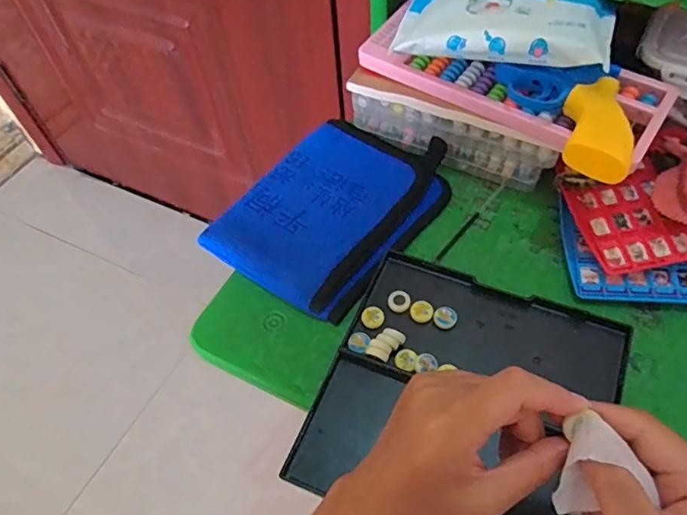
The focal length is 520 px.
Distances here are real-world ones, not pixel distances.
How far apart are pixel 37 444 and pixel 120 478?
0.832 ft

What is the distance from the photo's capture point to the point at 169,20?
2.926ft

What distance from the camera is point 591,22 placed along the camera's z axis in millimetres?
395

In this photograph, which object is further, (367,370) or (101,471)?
(101,471)

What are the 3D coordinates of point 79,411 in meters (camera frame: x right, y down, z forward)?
(-0.565, 0.331, 1.124)

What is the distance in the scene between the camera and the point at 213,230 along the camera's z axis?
470 millimetres

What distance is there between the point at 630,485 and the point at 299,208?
1.137 ft

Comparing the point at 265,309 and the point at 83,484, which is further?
the point at 83,484

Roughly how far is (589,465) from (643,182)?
13.13 inches

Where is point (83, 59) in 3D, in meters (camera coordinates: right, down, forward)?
(-0.526, -0.399, 1.100)

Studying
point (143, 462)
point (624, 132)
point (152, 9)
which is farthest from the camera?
point (143, 462)

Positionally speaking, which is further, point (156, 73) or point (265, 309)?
point (156, 73)

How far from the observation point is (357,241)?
1.476ft

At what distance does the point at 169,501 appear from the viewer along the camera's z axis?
951 mm

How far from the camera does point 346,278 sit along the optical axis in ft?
1.404

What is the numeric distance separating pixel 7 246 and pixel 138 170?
409 mm

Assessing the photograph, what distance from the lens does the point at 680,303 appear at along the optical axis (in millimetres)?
401

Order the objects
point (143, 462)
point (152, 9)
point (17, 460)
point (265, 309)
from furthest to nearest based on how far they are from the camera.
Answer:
point (17, 460)
point (143, 462)
point (152, 9)
point (265, 309)

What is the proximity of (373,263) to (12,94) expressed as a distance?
1.464 meters

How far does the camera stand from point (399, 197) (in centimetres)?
47.5

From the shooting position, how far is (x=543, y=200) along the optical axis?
47.8 centimetres

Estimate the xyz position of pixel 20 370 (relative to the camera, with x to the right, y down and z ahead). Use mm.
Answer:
(-748, 263, 1227)

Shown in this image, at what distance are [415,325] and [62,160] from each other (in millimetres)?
1567
